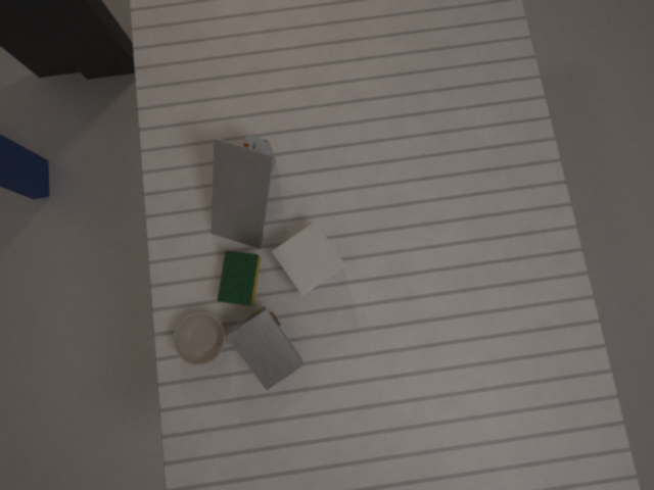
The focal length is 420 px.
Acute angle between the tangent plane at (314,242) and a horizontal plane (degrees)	0
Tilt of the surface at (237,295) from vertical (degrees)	90
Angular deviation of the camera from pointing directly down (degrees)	9
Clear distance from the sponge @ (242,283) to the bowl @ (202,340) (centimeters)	3.0
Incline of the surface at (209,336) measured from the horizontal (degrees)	0
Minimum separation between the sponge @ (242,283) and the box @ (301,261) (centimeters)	3.2
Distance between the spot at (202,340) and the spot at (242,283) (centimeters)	15.3
